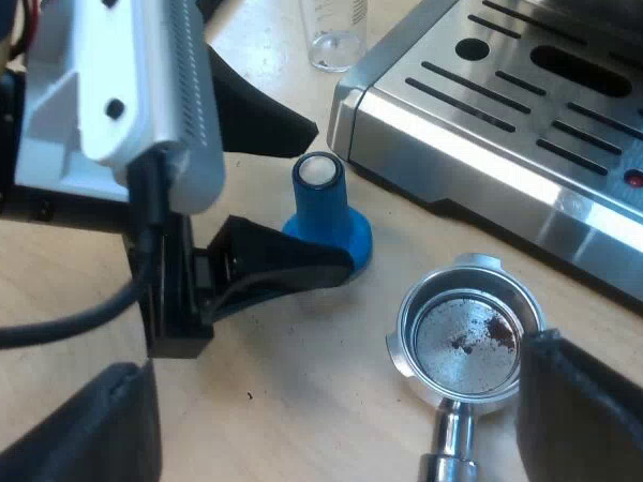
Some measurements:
> quick check: the spot at pixel (24, 130) or the round metal holder @ (467, 337) closer to cam?
The closer one is the spot at pixel (24, 130).
> How much further from the camera does the spot at pixel (363, 157) appear to be than the spot at pixel (257, 407)? Answer in mm.
52 millimeters behind.
> Estimate the real-world distance between the round metal holder @ (467, 337) and the wooden table @ (315, 332). Answer in mm.
About 87 millimeters.
> Distance from camera: which is greater, the spot at pixel (217, 223) or the spot at pixel (69, 469)?
The spot at pixel (217, 223) sits farther back.
> closest to cam between the spot at pixel (517, 15) and the spot at pixel (552, 132)?
Closer: the spot at pixel (552, 132)
